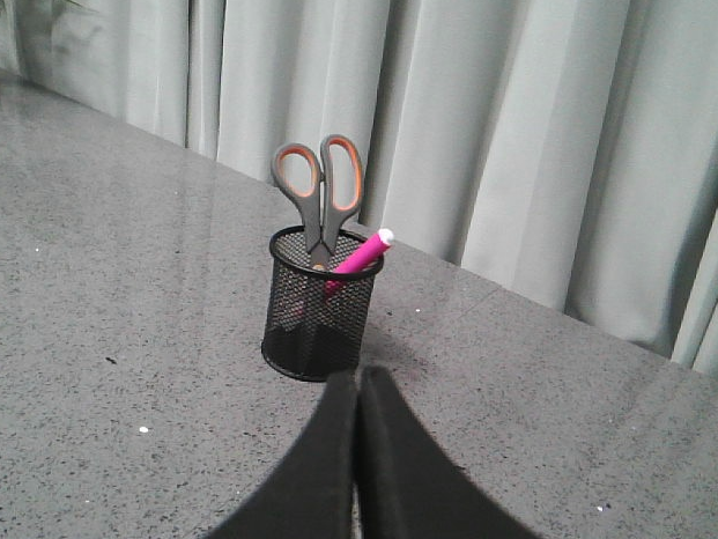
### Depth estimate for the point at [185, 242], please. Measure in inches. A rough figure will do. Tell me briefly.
The camera is 24 in from the point at [185, 242].

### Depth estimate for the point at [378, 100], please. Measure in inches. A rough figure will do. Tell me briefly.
The camera is 28 in from the point at [378, 100].

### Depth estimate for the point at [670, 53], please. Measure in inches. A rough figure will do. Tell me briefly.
The camera is 22 in from the point at [670, 53].

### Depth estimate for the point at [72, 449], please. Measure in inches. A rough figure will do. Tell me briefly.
The camera is 13 in from the point at [72, 449].

